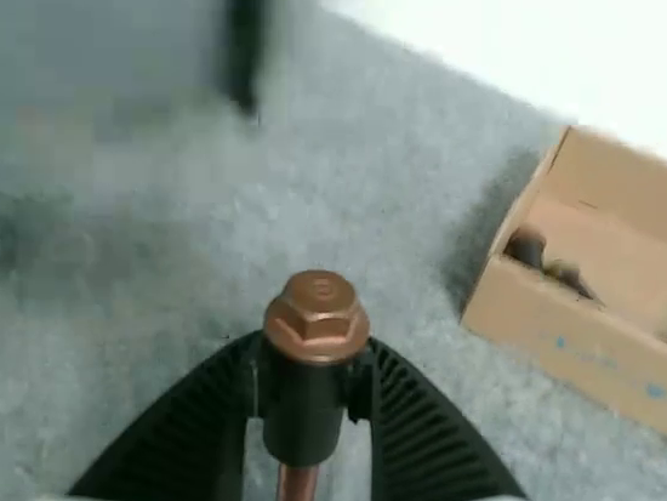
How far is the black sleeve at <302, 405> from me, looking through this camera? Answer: 111 millimeters.
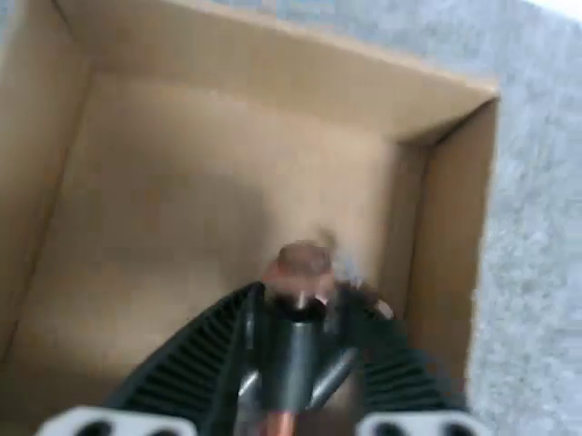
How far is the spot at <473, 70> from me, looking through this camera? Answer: 209 millimeters.
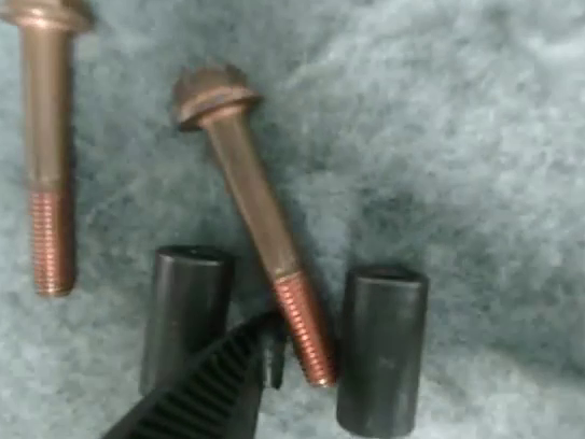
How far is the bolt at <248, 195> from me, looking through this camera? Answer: 109 millimeters.
